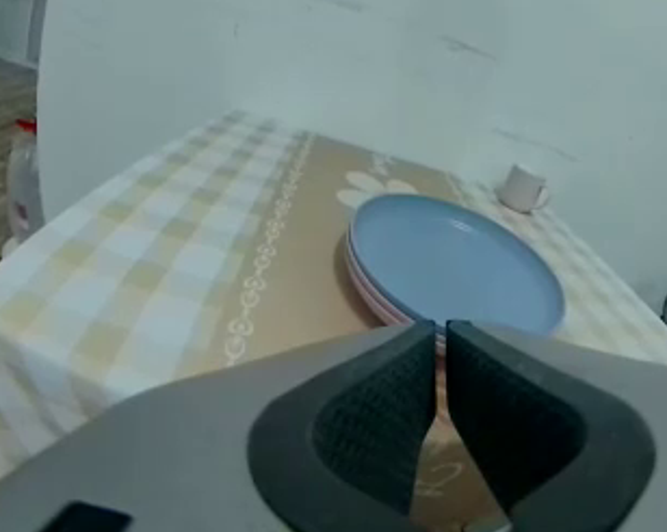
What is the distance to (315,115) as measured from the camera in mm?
654

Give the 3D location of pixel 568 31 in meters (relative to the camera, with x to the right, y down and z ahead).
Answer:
(0.504, -0.506, 0.461)

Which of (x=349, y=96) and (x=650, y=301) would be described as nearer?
(x=349, y=96)

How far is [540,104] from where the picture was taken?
1.892 feet

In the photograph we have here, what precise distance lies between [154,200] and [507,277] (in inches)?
16.48

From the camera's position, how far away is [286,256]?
0.35m

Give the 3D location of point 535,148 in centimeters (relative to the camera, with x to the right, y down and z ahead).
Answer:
(48.1, -26.7, 64.1)

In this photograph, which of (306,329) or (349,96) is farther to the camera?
(349,96)

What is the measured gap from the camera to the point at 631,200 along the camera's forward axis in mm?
702

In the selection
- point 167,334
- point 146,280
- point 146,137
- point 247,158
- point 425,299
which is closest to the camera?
point 167,334

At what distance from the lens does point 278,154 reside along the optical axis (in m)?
0.55

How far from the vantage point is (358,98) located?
2.037 feet

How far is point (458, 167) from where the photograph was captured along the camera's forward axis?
2.268 ft

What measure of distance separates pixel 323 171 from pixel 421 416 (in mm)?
481

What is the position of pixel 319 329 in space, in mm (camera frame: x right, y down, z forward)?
(-12, 53, 289)

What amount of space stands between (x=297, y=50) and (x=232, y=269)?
0.50 meters

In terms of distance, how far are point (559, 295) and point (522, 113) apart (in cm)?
50.8

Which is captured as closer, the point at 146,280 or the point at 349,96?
the point at 146,280

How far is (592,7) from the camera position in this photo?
1.357 feet

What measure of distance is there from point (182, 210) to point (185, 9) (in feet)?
1.66

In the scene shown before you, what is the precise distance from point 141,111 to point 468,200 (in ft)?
2.47

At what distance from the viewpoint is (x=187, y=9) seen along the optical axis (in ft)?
1.79

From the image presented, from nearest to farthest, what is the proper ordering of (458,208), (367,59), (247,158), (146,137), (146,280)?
(146,280) → (458,208) → (247,158) → (367,59) → (146,137)
